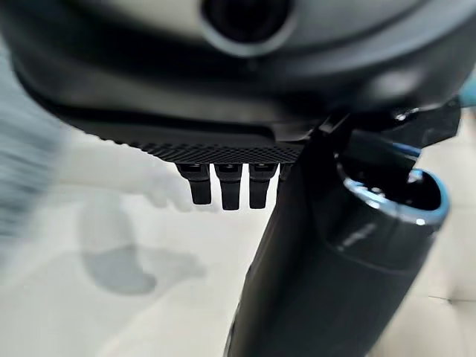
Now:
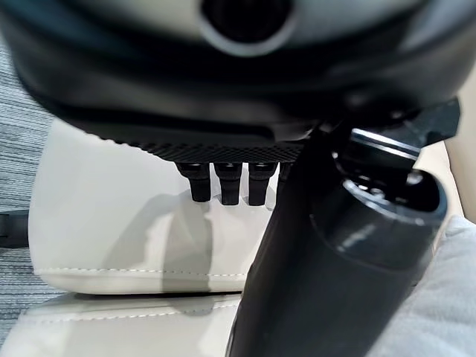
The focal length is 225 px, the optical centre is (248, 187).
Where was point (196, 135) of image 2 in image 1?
on the gripper
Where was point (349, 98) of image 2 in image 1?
on the gripper
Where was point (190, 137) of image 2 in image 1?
on the gripper
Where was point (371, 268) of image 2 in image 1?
on the gripper
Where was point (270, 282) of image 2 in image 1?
on the gripper
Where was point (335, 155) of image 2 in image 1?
on the gripper
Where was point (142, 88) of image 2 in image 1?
on the gripper
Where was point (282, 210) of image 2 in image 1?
on the gripper
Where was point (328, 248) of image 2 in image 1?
on the gripper
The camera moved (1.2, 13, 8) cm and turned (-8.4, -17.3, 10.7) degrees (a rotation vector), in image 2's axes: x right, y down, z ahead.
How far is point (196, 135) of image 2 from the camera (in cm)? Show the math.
Same point in image 1: it moves with the camera, so can't triangulate
Depth by eye ≈ 6.4 cm
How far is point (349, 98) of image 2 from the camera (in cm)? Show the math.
Same point in image 1: it moves with the camera, so can't triangulate
Depth by eye ≈ 5.1 cm
